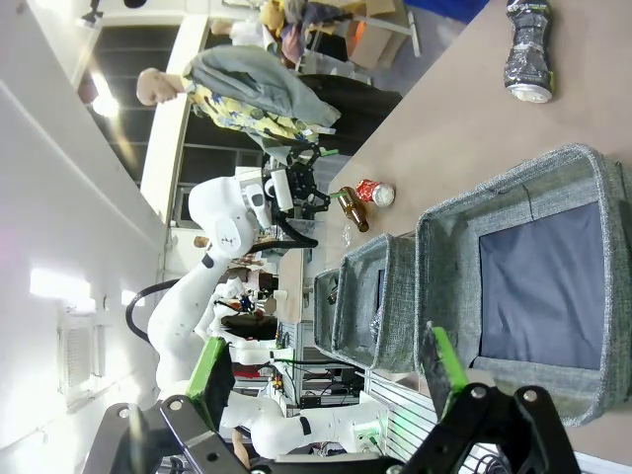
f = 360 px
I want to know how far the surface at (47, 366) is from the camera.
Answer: Looks like 1.951m.
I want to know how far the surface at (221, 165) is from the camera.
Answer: Looks like 5.251m.
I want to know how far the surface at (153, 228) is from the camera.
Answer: Looks like 4.984m.
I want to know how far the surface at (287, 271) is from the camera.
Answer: Looks like 2.898m.
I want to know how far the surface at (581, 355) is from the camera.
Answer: Looks like 0.270m.
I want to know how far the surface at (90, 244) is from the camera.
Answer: Looks like 2.832m.
